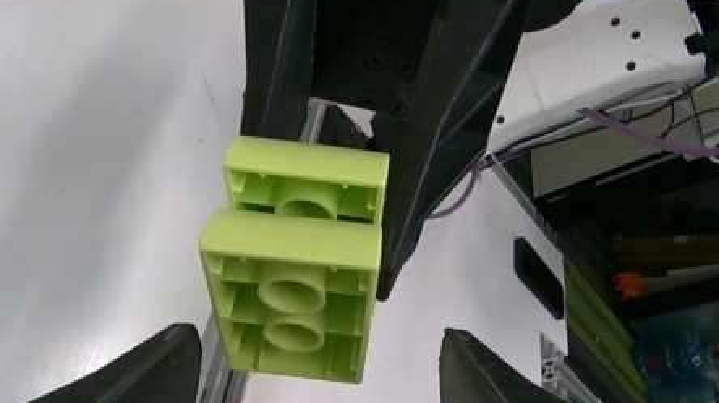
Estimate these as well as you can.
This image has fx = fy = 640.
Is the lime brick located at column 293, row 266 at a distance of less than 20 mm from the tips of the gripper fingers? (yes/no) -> no
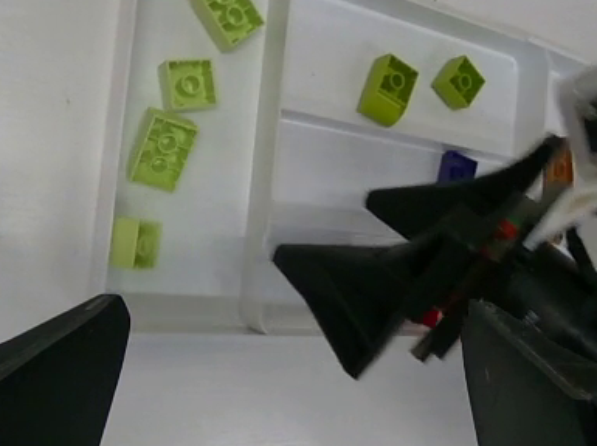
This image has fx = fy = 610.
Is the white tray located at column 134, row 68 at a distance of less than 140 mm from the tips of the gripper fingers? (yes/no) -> no
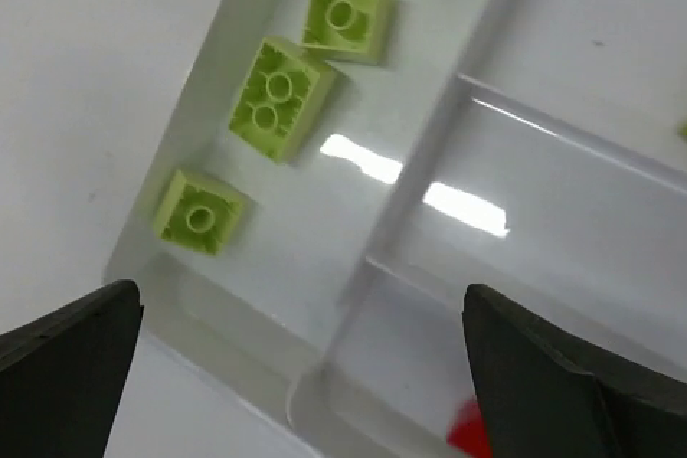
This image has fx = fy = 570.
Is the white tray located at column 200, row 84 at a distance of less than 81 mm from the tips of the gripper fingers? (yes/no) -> no
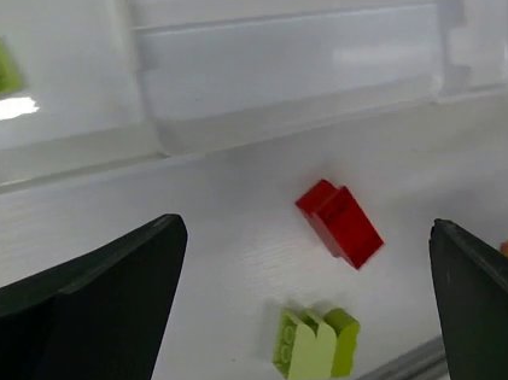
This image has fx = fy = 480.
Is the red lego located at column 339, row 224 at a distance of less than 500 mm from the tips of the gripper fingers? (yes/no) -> yes
